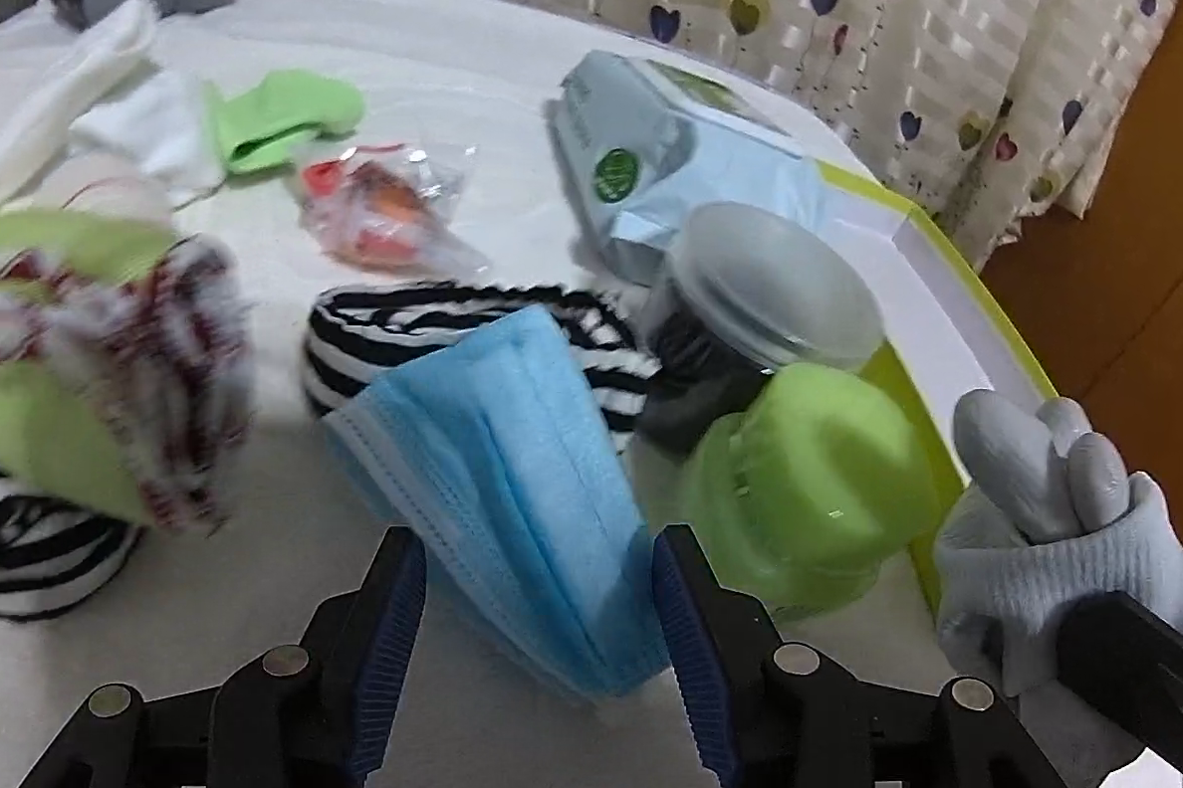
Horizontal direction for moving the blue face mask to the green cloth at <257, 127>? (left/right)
left

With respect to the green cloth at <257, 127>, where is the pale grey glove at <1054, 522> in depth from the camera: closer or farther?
closer

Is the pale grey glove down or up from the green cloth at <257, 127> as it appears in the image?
down

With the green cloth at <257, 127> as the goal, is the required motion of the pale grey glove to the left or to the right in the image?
left

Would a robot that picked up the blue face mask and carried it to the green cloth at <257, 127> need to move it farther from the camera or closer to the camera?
farther

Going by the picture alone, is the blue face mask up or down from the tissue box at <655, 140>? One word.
down

